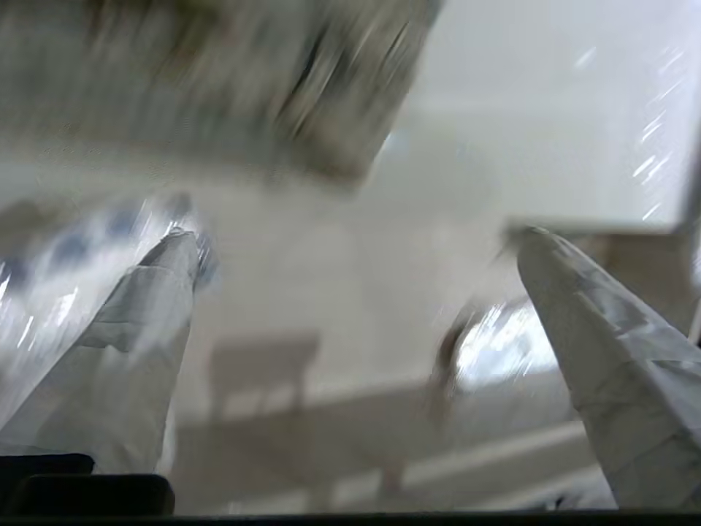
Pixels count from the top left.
### Camera-to-point <578, 102> range?
Estimated at 38.0 cm.

### What's the camera depth reading for point <518, 324>?
Its depth is about 70.5 cm.

### From where this photo was taken, how far away is point <231, 356>?
That's 51.9 cm.

### How far is point <578, 102> from point <493, 66>?
Looks like 9.5 cm.

### What distance is point <425, 324> from the camera at?
The camera is 65.4 cm from point <425, 324>.

### Point <556, 204> vs point <462, 161>: is the first one farther from the camera? (Y/N)
Y.

### Point <556, 204> and point <231, 356>: distance?
They're about 35.9 cm apart.

